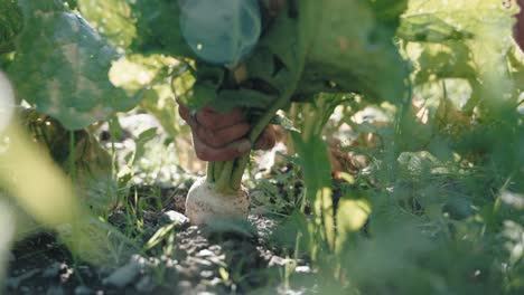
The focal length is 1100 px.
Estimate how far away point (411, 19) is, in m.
1.24
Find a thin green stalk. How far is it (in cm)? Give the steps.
Pixel: (72, 156)
Edges: (72, 131), (73, 182)
Apparent size = √((73 − 72)² + (182 − 131)²) = 51 px
Actual size ≈ 5.5 cm
Distance = focal length × actual size / apparent size = 1100 × 5.5 / 51 = 118.6 cm
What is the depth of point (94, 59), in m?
1.30
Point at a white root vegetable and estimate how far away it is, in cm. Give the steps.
Pixel: (215, 203)
Edges: (186, 202), (249, 206)
Apparent size = √((249 − 186)² + (206 − 202)²) = 63 px
Actual size ≈ 7.4 cm
Distance = focal length × actual size / apparent size = 1100 × 7.4 / 63 = 129.2 cm
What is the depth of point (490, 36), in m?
1.26
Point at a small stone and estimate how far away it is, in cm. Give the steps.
Pixel: (125, 273)
Edges: (104, 284), (144, 259)
Apparent size = √((144 − 104)² + (284 − 259)²) = 47 px
Actual size ≈ 4.8 cm
Distance = focal length × actual size / apparent size = 1100 × 4.8 / 47 = 112.3 cm
